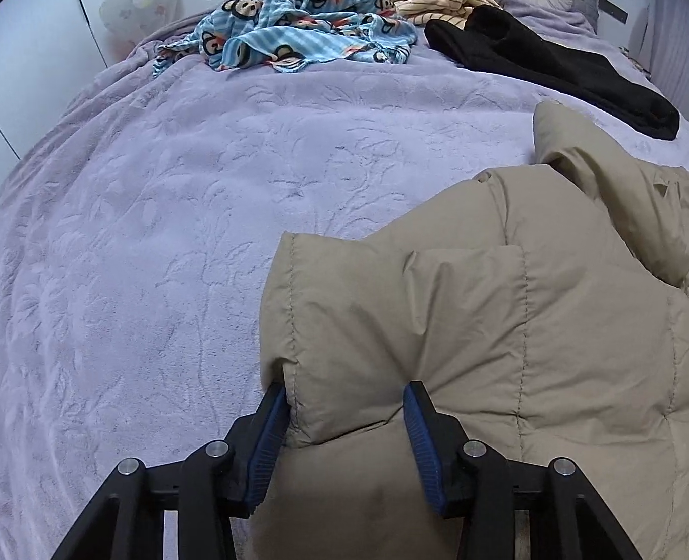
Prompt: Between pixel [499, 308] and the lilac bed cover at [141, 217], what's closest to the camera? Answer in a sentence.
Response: Of pixel [499, 308] and the lilac bed cover at [141, 217], the camera is closer to pixel [499, 308].

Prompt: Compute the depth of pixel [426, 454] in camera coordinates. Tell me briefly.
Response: Pixel [426, 454] sits 7.3 centimeters from the camera.

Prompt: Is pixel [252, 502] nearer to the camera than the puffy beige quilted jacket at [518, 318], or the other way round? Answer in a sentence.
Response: Checking the puffy beige quilted jacket at [518, 318] against pixel [252, 502], the one with less depth is pixel [252, 502].

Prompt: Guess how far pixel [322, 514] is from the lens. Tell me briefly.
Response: In camera coordinates, pixel [322, 514] has a depth of 8.9 centimeters.

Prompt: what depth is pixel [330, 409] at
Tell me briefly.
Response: The camera depth at pixel [330, 409] is 9.8 centimeters.

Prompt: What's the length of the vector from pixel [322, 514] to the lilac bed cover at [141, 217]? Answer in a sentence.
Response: Taking depth into account, pixel [322, 514] and the lilac bed cover at [141, 217] are 21.9 centimeters apart.

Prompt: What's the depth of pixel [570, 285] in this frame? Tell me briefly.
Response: The z-distance from the camera to pixel [570, 285] is 9.9 centimeters.

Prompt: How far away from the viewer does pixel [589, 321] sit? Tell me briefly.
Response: Pixel [589, 321] sits 9.2 centimeters from the camera.

